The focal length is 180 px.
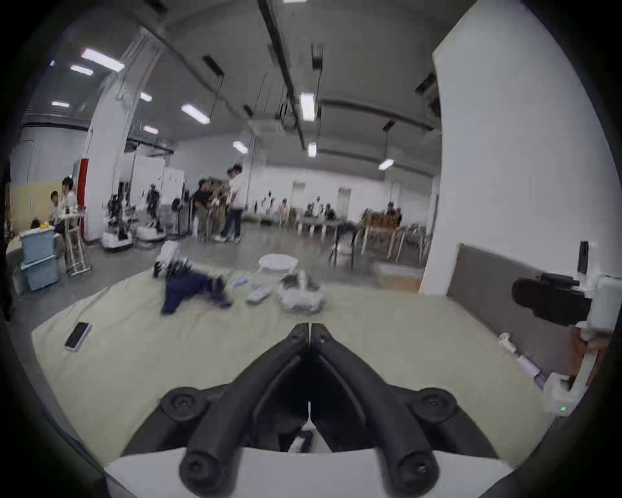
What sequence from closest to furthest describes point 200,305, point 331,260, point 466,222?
1. point 200,305
2. point 466,222
3. point 331,260

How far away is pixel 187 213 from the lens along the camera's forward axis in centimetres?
397.6

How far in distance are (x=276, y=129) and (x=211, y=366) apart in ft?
19.900

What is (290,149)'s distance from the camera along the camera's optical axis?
22.239 ft

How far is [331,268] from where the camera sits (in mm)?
3115

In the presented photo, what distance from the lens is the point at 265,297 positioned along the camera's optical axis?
79.1 centimetres

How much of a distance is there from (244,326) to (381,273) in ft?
9.431

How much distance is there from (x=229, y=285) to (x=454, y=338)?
3.518 ft

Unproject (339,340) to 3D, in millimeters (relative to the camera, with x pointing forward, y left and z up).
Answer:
(567, -93, -306)

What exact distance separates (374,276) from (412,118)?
4844 millimetres

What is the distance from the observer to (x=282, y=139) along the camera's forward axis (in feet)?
22.059

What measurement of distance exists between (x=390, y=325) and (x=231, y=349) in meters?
0.605

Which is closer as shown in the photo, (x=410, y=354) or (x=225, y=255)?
(x=410, y=354)

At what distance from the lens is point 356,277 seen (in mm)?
2806

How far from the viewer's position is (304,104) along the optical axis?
3.520 meters

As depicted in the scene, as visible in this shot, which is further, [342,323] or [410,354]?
[342,323]

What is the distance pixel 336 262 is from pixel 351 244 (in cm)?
40.9

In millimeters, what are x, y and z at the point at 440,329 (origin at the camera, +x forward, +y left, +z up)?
(642, -578, -355)

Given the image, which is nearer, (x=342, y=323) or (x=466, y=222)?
(x=342, y=323)

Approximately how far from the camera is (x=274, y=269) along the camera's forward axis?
1337mm

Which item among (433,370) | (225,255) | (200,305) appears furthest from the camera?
(225,255)

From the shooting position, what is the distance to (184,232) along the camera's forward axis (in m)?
4.030

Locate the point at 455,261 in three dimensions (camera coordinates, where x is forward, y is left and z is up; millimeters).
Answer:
(1035, -1008, -82)
